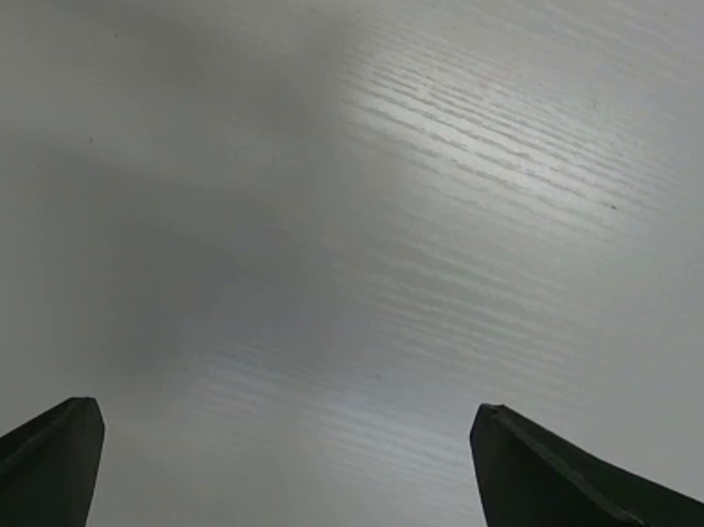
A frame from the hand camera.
> Determine whether pixel (225, 378) is located at a distance greater than 0.5 metres from the camera. (Y/N)
N.
> Is distance camera to pixel (263, 223) smaller than 0.57 metres? (Y/N)
Y.
> Between pixel (324, 416) and pixel (11, 315), how far is it, in meters? Number only.
0.122
